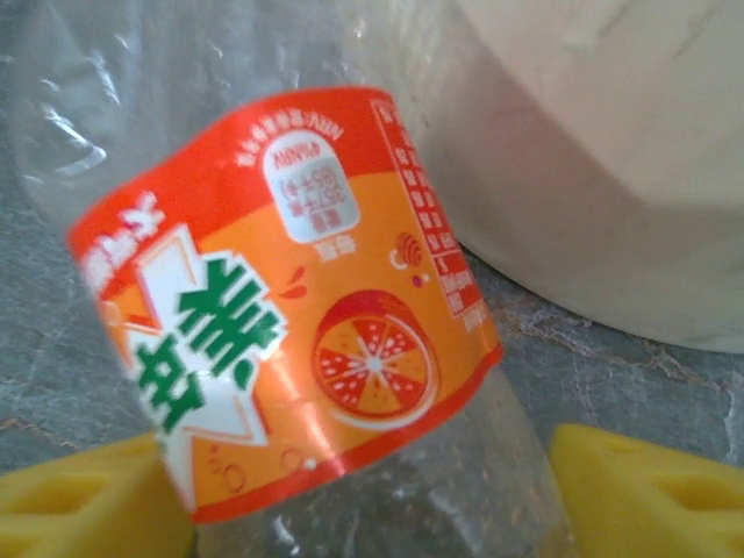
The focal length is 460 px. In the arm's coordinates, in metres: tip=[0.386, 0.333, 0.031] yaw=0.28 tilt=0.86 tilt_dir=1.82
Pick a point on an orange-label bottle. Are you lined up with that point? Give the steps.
Orange-label bottle: at (283, 285)
Spot straight below the gripper: (378, 446)
Offset right in the image ≈ -0.012 m
Offset up in the image ≈ 0.015 m
Image right, in the arm's axes = (cos(yaw), sin(yaw)) = (cos(0.28), sin(0.28)) = (0.961, 0.276)
Image up, in the arm's axes = (-sin(yaw), cos(yaw)) = (-0.276, 0.961)
Move = offset right × image right + offset up × image up = -0.012 × (0.961, 0.276) + 0.015 × (-0.276, 0.961) = (-0.016, 0.011) m
New position = tip + move = (0.386, 0.333) + (-0.016, 0.011) = (0.370, 0.344) m
Distance to move = √((-0.016)² + 0.011²) = 0.019 m
Lined up (within 0.02 m)? 0.019 < 0.02, so yes
